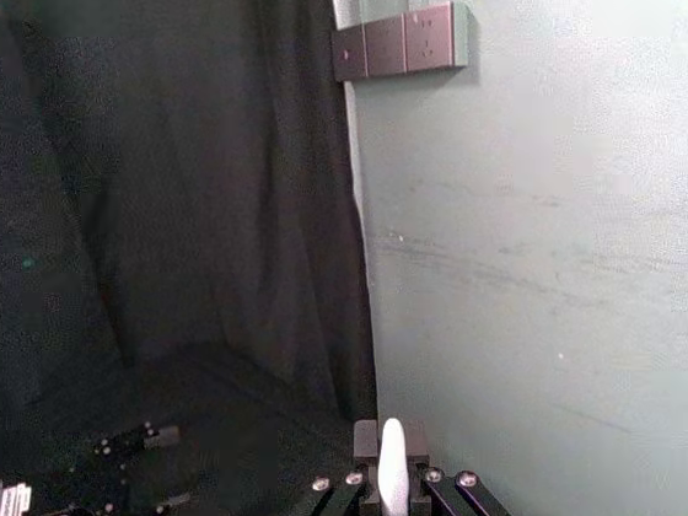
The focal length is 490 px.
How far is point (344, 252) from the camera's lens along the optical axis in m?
0.977

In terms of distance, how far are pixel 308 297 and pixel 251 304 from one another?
12.0 centimetres

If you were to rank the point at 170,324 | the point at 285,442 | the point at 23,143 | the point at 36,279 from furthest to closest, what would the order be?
the point at 170,324
the point at 36,279
the point at 23,143
the point at 285,442

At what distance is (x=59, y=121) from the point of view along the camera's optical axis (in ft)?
2.466

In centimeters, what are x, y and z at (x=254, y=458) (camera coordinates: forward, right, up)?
(63.9, -11.7, -26.4)

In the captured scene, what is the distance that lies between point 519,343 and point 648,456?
0.772 ft

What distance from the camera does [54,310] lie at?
81.4 cm

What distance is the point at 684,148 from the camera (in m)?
0.553

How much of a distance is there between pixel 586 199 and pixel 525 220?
0.098m

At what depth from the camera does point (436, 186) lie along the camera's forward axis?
83.7 cm

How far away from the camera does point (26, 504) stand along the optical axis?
0.427 metres

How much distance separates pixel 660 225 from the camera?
1.949 feet

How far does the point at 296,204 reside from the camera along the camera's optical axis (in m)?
0.957

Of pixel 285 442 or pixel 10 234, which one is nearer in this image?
pixel 285 442

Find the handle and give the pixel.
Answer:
(393, 469)

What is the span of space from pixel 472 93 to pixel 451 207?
0.616 ft

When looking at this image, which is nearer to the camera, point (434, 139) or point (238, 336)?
point (434, 139)

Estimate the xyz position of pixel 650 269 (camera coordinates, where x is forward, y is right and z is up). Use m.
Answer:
(0.616, 0.399, -0.015)
